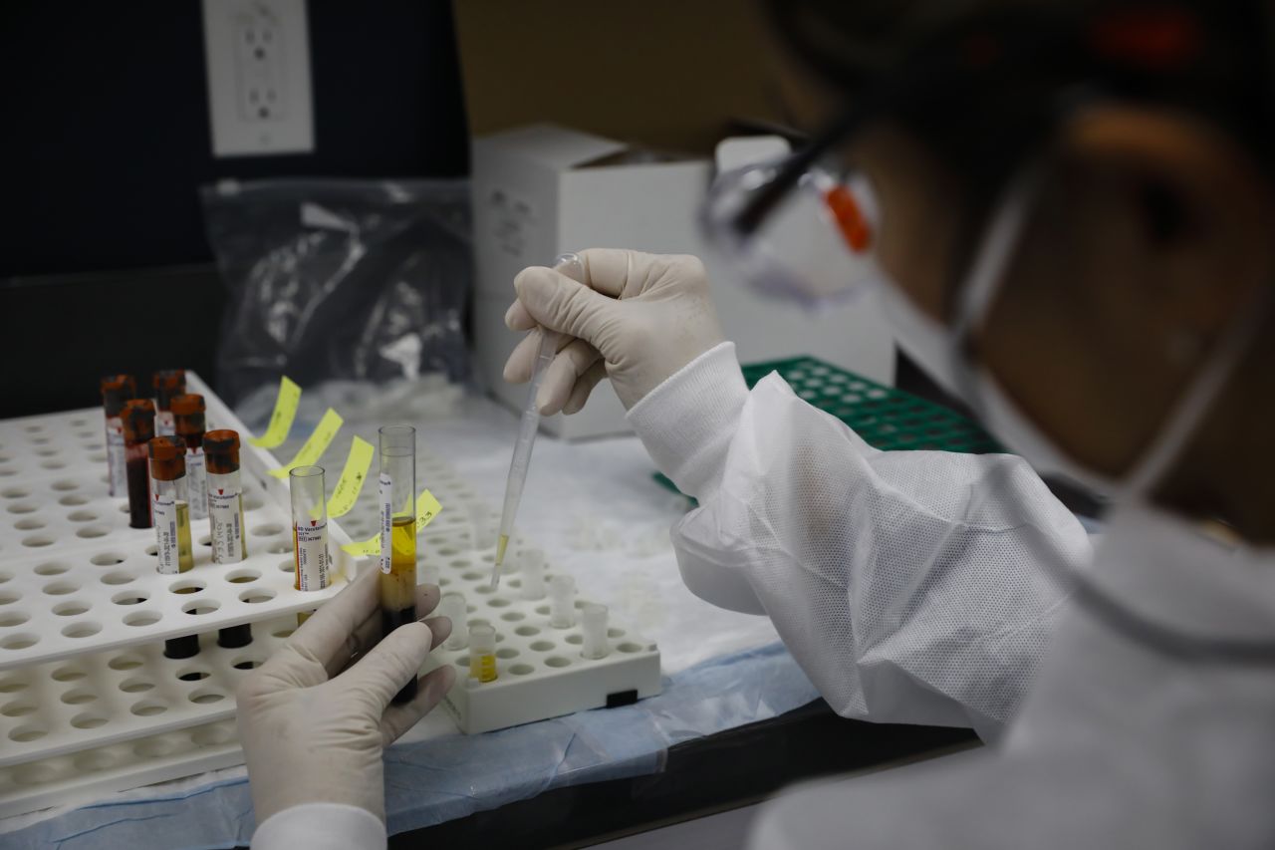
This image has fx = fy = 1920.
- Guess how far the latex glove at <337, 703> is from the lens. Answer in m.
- roughly 0.68 meters
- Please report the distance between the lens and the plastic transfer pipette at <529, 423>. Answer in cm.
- roughly 78 centimeters
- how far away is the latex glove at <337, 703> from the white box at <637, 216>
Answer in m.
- roughly 0.40 meters
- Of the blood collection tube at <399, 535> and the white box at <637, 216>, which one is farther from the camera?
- the white box
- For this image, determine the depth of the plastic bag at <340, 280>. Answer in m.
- roughly 1.06 meters
